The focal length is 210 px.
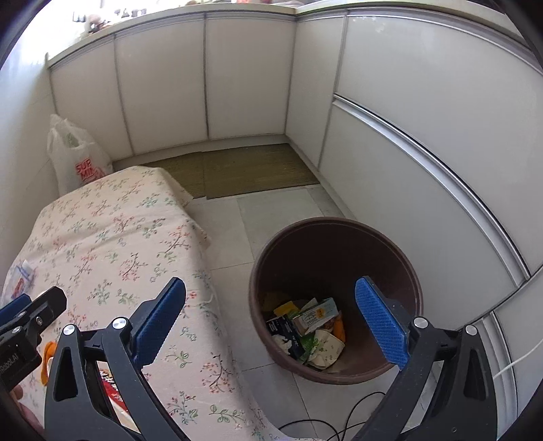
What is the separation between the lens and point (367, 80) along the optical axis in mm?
424

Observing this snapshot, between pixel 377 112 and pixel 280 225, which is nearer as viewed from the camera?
pixel 377 112

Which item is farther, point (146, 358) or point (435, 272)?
point (435, 272)

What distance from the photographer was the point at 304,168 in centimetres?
98.2

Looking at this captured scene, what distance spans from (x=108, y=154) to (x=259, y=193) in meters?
0.818

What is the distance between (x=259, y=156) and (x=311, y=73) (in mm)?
492

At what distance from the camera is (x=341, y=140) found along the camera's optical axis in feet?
2.024

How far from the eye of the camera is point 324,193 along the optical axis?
86.2 centimetres

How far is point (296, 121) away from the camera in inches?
35.47

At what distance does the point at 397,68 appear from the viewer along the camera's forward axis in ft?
1.041

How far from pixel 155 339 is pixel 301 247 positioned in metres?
0.305

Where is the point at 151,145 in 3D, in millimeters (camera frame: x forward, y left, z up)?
(869, 598, 377)

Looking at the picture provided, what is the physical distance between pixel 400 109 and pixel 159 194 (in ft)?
1.880

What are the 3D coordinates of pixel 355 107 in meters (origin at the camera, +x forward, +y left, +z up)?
(0.504, -0.242, 0.329)

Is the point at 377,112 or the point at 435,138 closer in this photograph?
the point at 435,138

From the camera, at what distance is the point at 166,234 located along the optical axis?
334mm

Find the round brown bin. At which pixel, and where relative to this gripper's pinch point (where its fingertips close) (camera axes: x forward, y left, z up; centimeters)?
(335, 244), offset (23.9, -11.6, -0.6)

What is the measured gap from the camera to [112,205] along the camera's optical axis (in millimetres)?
375
